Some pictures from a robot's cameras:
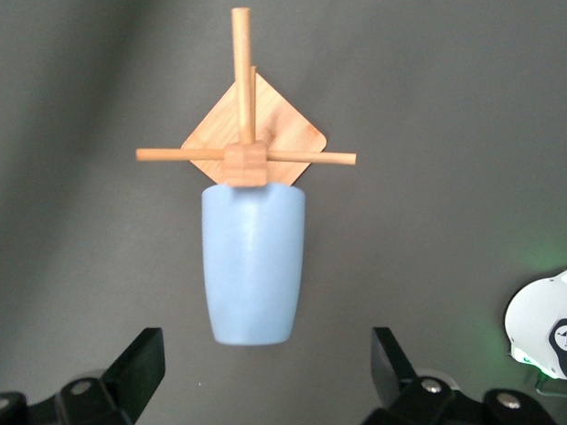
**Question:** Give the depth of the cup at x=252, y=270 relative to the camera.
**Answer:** Roughly 226 mm.

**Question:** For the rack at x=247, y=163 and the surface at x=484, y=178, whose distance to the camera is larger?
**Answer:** The surface at x=484, y=178 is deeper.

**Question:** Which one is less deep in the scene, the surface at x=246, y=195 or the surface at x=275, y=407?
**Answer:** The nearer one is the surface at x=246, y=195.

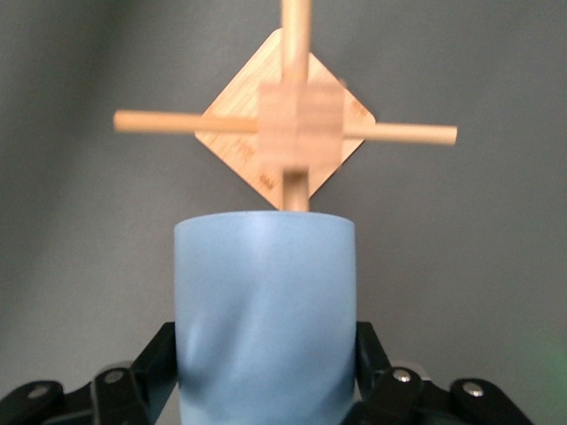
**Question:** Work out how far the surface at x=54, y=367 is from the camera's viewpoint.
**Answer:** Close to 504 mm.

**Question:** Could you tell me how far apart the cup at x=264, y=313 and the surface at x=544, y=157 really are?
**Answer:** Close to 488 mm.

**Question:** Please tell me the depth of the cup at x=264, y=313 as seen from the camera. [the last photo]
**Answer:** The depth is 108 mm.

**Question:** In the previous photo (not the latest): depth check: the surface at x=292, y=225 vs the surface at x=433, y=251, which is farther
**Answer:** The surface at x=433, y=251 lies farther out.

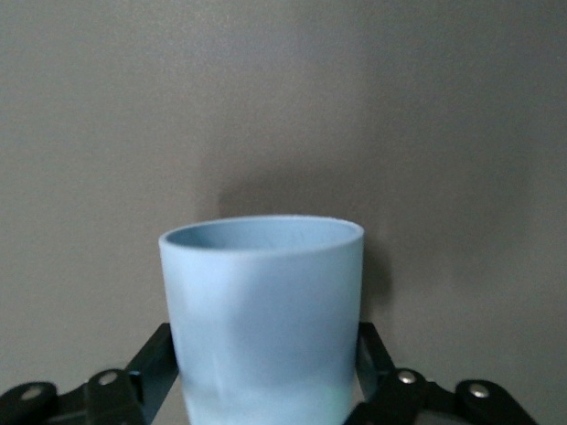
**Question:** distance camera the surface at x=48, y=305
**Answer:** It's 194 mm away.

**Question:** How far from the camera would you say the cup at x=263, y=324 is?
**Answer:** It's 113 mm away.

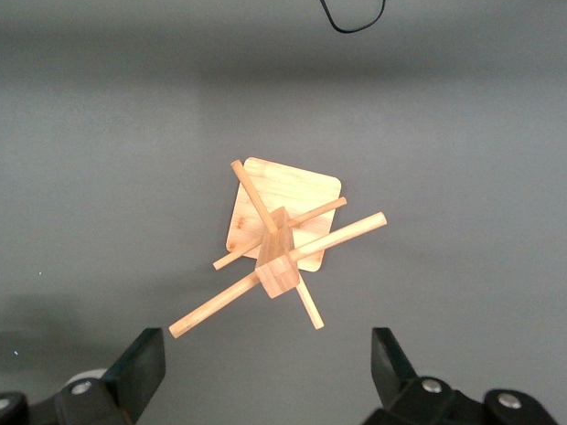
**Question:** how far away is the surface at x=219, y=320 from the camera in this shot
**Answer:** The depth is 610 mm.

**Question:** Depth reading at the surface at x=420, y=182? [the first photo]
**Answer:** That's 570 mm.

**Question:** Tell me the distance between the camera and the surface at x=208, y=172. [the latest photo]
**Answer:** Maybe 581 mm.

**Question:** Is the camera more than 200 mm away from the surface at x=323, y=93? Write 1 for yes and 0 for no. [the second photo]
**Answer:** 0

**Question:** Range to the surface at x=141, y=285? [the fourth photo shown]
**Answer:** I'd estimate 602 mm.

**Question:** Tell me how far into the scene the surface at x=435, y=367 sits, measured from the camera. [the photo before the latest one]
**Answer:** Depth: 175 mm.

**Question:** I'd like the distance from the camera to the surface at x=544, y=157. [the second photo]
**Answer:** Estimated at 446 mm.

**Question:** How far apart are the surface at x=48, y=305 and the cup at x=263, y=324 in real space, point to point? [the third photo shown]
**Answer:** 149 mm or so.

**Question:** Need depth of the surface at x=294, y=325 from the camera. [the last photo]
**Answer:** Roughly 612 mm from the viewpoint.

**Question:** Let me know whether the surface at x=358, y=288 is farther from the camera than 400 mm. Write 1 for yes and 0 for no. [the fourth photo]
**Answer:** 1

